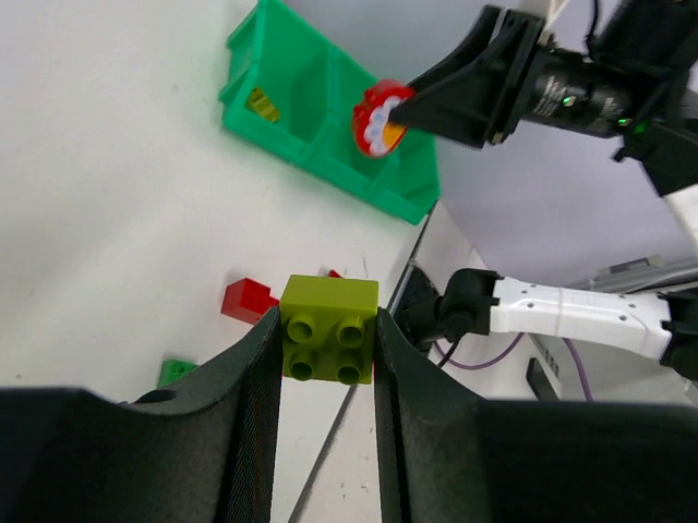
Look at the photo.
- more distant: the yellow-green lego at 328,327 or the surface at 390,193: the surface at 390,193
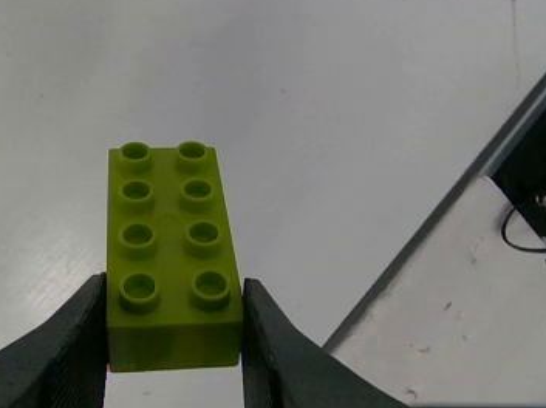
- more distant: the surface at 45,84 or the yellow-green lego at 170,255: the surface at 45,84
